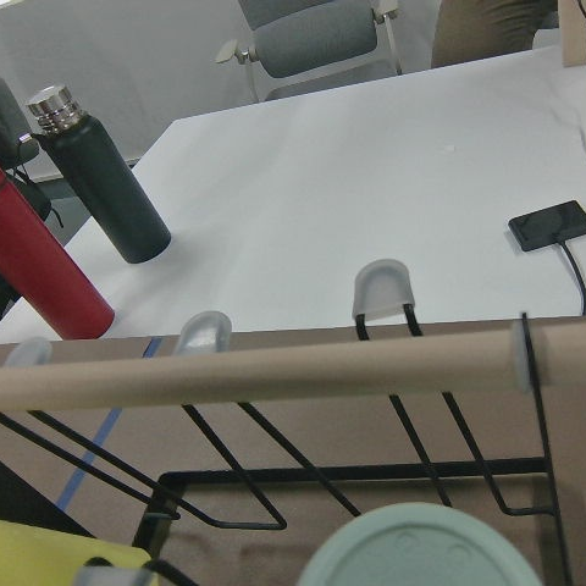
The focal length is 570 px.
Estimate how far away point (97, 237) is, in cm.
85.5
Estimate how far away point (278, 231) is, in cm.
72.9
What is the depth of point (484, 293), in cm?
55.0
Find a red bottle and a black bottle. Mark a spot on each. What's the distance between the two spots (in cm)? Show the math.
Red bottle: at (17, 243), depth ≈ 57.5 cm
Black bottle: at (75, 137), depth ≈ 65.3 cm
Gap in the image plane ≈ 13.1 cm
Depth gap = 65.3 − 57.5 = 7.8 cm
Total distance = √(gap in the image plane² + depth gap²) = √(13.1² + 7.8²) = 15.2 cm
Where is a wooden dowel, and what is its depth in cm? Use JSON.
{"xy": [454, 360], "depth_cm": 13.4}
